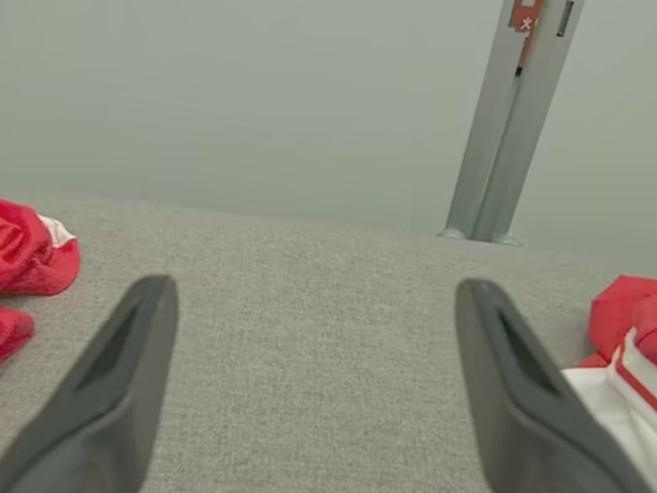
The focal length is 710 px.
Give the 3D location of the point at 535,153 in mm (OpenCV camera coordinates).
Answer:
(221, -101, 771)

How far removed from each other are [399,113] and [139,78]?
271 mm

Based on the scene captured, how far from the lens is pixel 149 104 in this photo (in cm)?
72.5

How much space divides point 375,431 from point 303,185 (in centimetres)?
50.7

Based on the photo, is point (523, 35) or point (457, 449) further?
point (523, 35)

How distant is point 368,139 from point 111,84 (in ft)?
0.892

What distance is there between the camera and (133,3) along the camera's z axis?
679mm

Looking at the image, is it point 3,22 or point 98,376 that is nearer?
point 98,376

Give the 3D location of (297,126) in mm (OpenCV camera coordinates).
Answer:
(-33, -128, 742)

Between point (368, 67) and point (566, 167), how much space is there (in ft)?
0.811

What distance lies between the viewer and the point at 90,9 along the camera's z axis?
26.75 inches

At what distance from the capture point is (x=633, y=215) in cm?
80.8

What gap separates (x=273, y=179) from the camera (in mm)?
769

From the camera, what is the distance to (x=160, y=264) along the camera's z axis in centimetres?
38.4

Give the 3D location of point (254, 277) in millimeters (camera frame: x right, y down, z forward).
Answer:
(-41, 17, 385)

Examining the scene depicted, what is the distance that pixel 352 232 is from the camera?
467mm

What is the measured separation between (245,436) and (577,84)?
23.48 inches

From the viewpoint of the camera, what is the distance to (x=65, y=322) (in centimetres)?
32.3

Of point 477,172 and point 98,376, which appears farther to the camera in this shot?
point 477,172

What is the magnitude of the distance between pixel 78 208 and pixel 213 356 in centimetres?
18.4

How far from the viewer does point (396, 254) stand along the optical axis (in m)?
0.447

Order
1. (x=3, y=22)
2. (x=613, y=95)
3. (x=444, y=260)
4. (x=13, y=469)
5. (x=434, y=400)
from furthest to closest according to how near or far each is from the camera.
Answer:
(x=613, y=95) → (x=3, y=22) → (x=444, y=260) → (x=434, y=400) → (x=13, y=469)

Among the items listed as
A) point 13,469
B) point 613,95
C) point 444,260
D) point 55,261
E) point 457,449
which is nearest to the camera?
point 13,469
